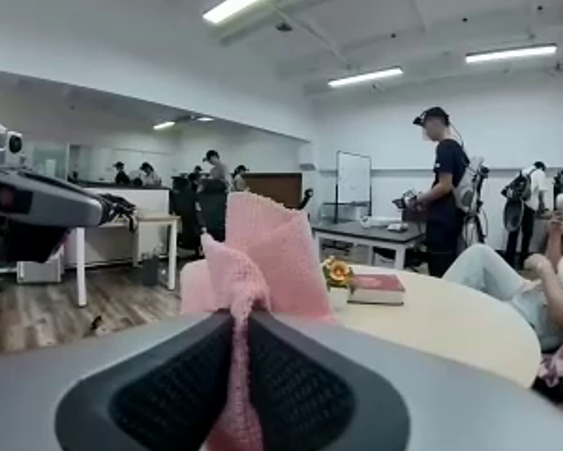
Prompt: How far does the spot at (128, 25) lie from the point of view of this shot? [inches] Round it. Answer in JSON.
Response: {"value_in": 106}

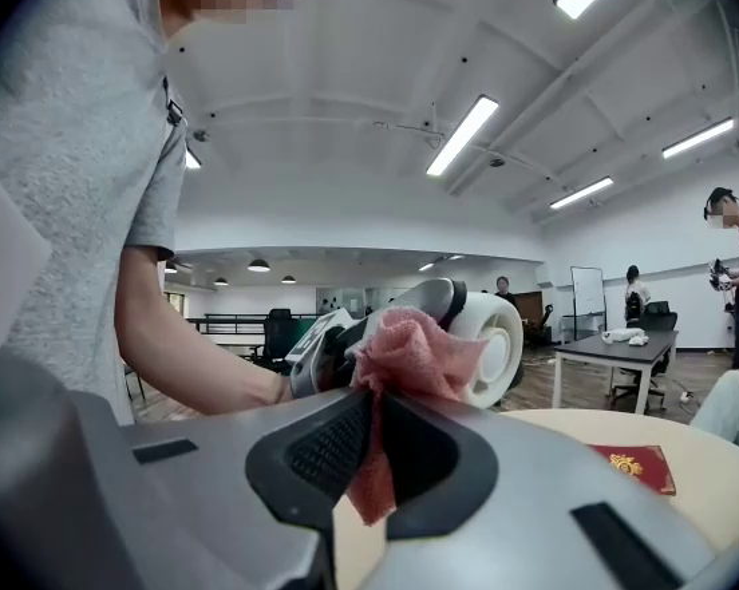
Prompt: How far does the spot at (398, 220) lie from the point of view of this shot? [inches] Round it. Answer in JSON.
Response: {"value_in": 134}

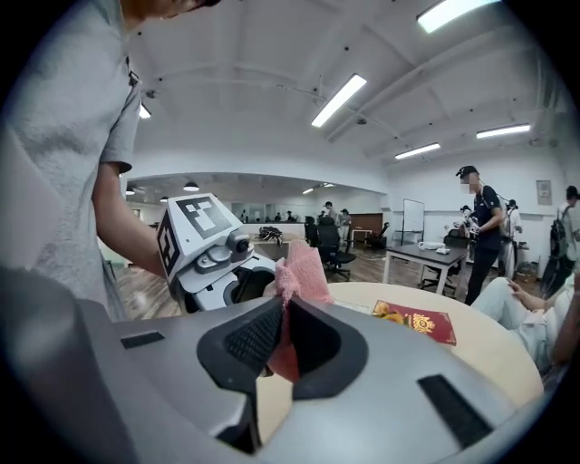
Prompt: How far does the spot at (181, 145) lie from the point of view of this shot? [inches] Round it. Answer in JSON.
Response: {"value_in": 95}

